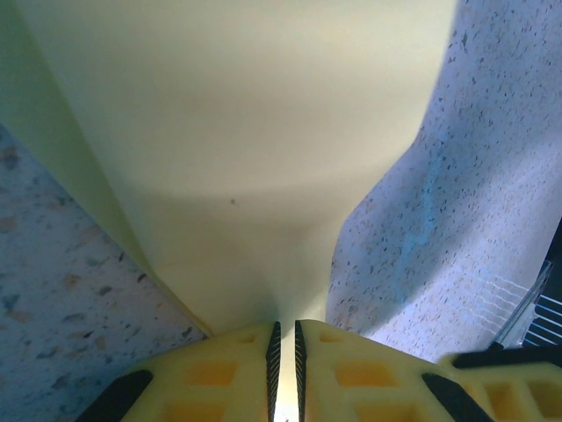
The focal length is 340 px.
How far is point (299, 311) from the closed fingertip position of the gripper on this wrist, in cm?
0.9

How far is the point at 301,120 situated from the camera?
0.246ft

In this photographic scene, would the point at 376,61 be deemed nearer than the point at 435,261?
Yes

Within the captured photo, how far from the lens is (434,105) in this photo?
0.375ft

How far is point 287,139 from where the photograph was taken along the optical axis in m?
0.074

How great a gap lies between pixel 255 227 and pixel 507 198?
208 millimetres

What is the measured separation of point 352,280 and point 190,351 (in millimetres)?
62

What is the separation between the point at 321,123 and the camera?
8.0 centimetres

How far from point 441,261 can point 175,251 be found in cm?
14.7

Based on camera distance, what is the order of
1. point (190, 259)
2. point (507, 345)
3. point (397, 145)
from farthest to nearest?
point (507, 345)
point (397, 145)
point (190, 259)

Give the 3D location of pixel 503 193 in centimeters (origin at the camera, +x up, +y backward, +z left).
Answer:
(1.0, -20.9, -13.7)

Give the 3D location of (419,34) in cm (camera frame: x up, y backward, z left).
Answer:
(4.9, -9.5, -3.9)

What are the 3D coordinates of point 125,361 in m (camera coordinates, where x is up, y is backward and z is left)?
(-0.029, -0.065, 0.030)

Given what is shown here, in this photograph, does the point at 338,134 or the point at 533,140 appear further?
the point at 533,140

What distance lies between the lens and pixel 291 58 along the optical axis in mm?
68

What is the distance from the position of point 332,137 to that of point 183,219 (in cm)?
4.2

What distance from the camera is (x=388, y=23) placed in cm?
8.5

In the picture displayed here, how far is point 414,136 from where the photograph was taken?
11.1cm

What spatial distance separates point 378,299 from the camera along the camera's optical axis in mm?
135

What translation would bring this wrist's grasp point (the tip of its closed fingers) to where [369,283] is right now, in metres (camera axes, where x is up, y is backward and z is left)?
(0.008, -0.032, -0.031)

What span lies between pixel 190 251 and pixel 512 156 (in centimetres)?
20.2

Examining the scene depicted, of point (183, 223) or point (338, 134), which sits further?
point (338, 134)

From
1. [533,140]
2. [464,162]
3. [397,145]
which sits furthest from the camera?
[533,140]

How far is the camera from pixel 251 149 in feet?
0.223

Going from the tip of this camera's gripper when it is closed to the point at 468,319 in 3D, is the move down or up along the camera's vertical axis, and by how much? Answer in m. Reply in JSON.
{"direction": "down", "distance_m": 0.048}

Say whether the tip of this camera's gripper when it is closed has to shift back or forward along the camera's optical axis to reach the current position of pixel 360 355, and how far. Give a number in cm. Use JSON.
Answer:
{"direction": "back", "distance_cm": 2.4}
